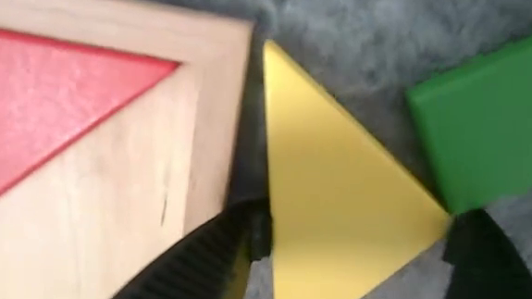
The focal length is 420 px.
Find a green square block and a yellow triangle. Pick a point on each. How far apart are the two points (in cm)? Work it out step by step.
Green square block: pixel (503, 126), depth ≈ 9.9 cm
Yellow triangle: pixel (337, 219), depth ≈ 11.1 cm
Difference in the image plane ≈ 4.5 cm
Depth difference = 11.1 - 9.9 = 1.2 cm
Distance = √(difference in the image plane² + depth difference²) = √(4.5² + 1.2²) = 4.7 cm
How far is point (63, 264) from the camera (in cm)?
12.2
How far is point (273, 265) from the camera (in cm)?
11.8
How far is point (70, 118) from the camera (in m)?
0.100
